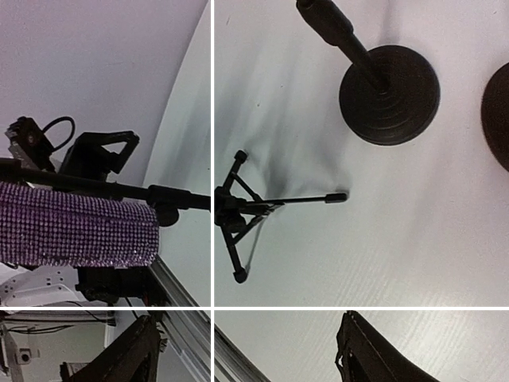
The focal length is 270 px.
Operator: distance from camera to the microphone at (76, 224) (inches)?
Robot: 4.6 inches
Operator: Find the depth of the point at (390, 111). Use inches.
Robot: 9.0 inches
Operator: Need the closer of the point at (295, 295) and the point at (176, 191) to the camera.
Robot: The point at (176, 191)
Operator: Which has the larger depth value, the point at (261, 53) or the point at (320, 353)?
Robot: The point at (261, 53)
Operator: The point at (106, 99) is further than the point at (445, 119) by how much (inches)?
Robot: 13.8 inches
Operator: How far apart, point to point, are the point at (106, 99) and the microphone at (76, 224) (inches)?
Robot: 21.6 inches
